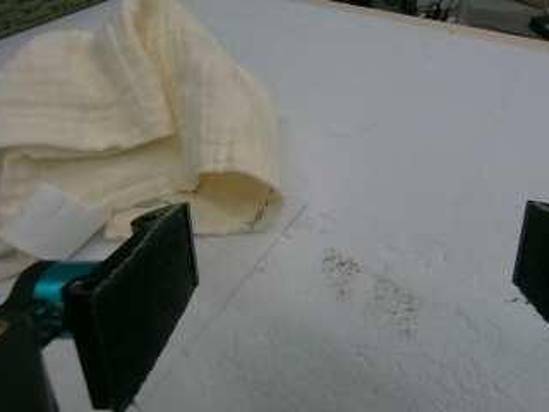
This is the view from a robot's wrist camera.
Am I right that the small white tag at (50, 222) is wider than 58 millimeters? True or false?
False
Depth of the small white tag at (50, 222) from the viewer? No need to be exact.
Approximately 7 inches.
